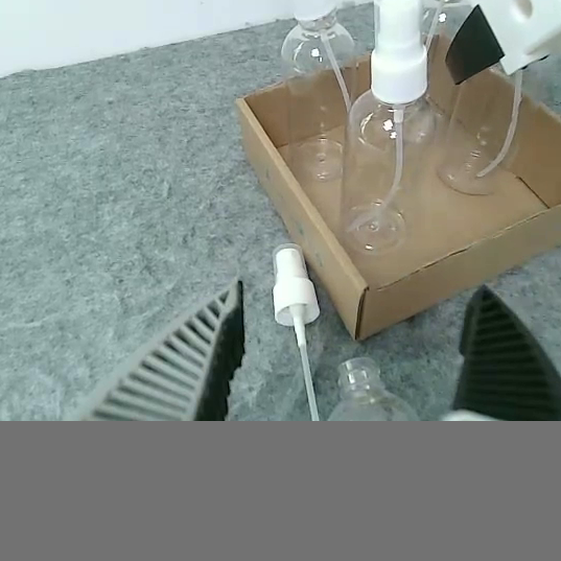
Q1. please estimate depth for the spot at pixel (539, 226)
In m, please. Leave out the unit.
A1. 0.269

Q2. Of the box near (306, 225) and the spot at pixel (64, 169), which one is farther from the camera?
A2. spot at pixel (64, 169)

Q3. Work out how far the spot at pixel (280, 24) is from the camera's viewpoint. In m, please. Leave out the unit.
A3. 0.489

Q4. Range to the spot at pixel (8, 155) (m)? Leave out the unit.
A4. 0.413

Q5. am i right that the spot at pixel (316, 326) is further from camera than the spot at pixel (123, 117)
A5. no

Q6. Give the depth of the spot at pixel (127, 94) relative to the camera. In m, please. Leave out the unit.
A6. 0.448

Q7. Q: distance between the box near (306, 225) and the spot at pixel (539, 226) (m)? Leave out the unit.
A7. 0.135

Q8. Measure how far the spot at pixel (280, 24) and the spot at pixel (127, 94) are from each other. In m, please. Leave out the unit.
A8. 0.169

